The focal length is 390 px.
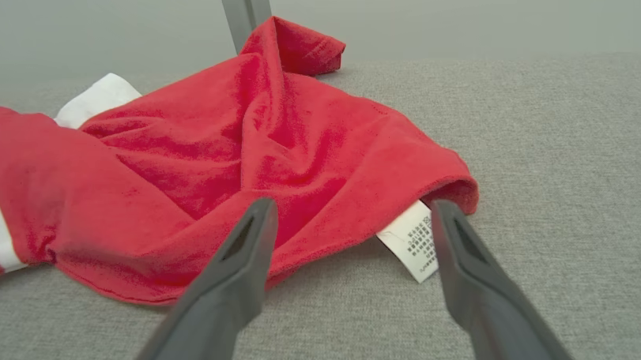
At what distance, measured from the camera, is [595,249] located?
176mm

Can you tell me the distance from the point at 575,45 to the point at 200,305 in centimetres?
75.7

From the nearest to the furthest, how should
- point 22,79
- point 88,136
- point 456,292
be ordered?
point 456,292, point 88,136, point 22,79

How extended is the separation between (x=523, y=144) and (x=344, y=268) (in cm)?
14.6

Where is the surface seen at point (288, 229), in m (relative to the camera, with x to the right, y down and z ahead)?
(-0.014, 0.023, 0.181)

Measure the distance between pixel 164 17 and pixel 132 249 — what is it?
61.7 centimetres

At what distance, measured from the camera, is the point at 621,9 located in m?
0.584

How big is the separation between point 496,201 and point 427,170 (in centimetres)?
5.2

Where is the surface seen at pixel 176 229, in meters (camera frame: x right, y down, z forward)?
(-0.066, 0.023, 0.184)

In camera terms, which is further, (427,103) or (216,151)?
(427,103)

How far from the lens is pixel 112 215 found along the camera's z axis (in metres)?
0.180

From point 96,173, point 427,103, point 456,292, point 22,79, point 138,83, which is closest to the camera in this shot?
point 456,292

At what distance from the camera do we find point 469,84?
31.6 cm

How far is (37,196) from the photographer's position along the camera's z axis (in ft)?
0.650

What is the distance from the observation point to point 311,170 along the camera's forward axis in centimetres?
20.5

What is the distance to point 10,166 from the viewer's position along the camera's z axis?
0.677 ft

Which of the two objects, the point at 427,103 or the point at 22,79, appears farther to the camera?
the point at 22,79

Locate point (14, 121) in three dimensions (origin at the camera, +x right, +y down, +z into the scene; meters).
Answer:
(-0.185, -0.036, 0.240)

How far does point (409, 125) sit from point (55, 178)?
0.190 metres

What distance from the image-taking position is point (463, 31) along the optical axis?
0.634 m

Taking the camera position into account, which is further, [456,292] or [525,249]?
[525,249]

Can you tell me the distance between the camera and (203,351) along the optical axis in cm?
6.7

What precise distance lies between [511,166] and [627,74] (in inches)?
7.56
